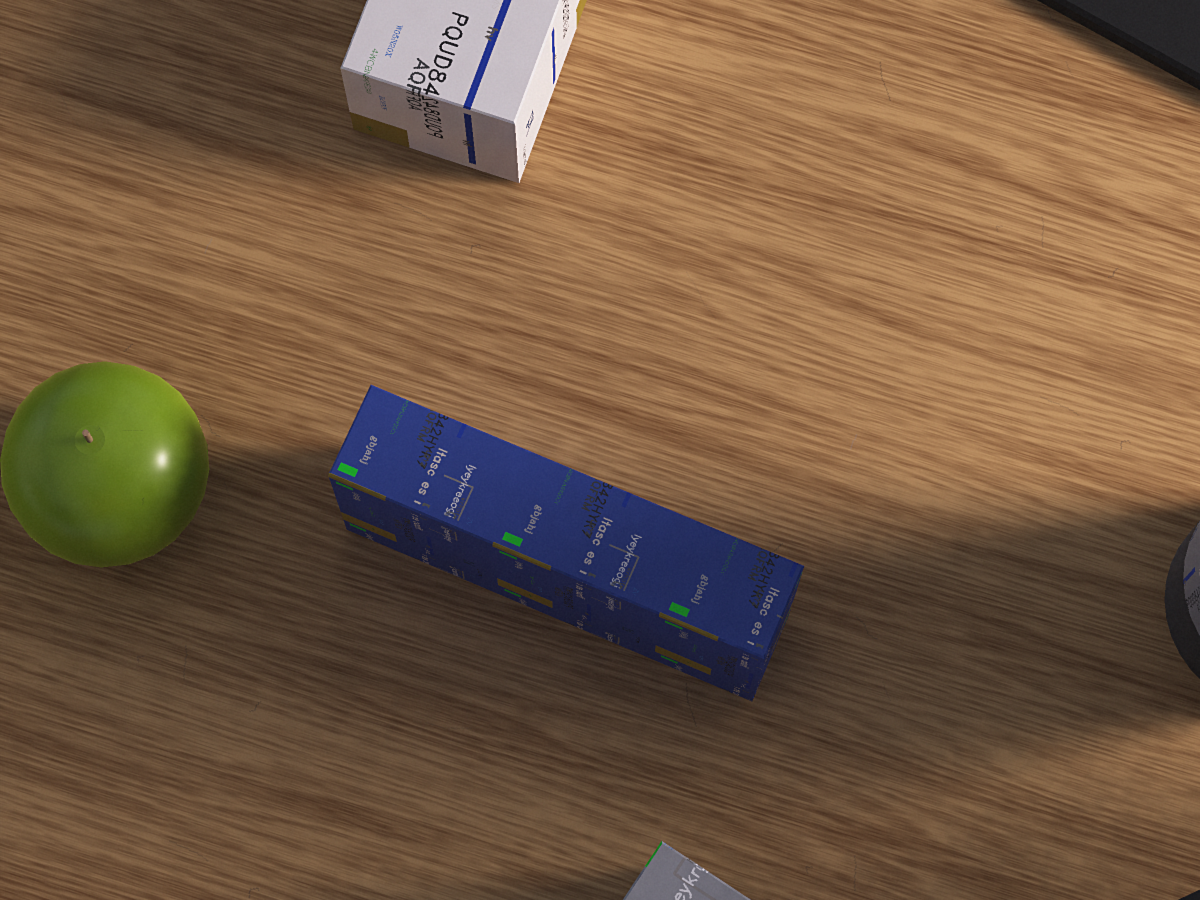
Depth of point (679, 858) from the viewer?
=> 110.2 centimetres
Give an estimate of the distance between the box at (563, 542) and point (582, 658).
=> 9.5 centimetres
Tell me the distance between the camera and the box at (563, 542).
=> 111.8 centimetres
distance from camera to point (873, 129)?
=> 125.7 centimetres
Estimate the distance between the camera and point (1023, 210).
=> 124.8 centimetres
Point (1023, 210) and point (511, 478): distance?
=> 26.9 centimetres
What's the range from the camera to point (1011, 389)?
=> 122.8 centimetres
